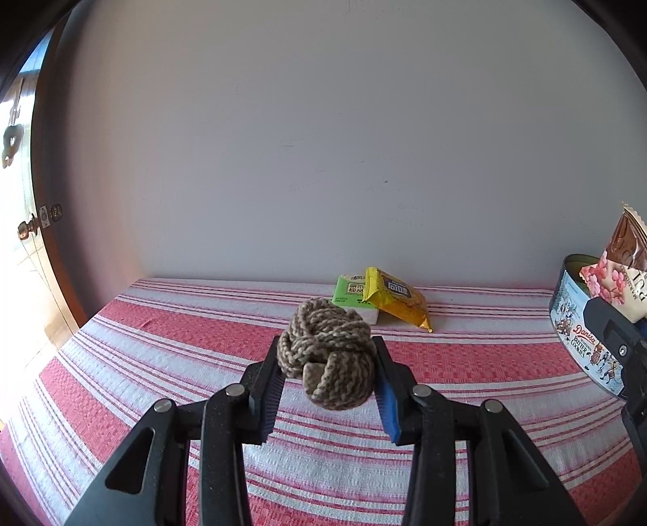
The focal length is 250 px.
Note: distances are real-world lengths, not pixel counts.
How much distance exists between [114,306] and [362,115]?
0.465m

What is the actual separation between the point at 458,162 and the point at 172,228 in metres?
0.436

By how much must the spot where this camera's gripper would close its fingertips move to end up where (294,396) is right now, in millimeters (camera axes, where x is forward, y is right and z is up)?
(51, -22, -62)

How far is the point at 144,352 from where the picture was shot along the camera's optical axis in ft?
0.730

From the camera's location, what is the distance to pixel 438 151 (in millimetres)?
240

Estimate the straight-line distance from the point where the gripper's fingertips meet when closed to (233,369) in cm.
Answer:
12.5

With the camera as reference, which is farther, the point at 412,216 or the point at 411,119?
the point at 412,216

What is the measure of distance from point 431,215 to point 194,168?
0.333 m

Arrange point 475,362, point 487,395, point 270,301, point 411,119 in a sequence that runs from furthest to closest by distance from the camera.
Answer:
point 270,301
point 411,119
point 475,362
point 487,395

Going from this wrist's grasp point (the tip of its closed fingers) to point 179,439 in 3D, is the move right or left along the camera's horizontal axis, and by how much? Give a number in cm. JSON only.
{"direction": "left", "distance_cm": 4.7}

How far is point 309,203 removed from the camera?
0.996 ft

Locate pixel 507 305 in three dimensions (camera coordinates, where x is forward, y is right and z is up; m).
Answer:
(0.258, 0.240, -0.039)

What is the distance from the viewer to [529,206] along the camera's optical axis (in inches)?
9.27

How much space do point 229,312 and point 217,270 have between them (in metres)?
0.119

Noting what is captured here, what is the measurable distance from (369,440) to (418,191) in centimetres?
26.1

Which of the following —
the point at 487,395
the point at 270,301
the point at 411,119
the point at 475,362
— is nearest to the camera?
the point at 487,395

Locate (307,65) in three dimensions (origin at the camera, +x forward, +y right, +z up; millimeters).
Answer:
(217, -18, 248)

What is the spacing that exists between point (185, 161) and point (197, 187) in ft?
0.157

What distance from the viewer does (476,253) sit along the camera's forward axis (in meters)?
0.286

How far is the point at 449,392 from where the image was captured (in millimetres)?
168

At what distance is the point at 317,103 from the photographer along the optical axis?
241mm

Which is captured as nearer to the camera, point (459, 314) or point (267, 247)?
point (459, 314)

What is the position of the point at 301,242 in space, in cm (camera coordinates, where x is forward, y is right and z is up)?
(33.1, -2.8, 4.3)

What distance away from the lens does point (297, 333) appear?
0.102 meters

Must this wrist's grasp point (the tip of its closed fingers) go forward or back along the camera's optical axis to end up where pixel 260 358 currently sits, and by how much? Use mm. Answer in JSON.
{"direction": "forward", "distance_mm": 91}

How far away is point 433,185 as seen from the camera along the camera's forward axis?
0.261 meters

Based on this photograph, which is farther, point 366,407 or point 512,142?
point 512,142
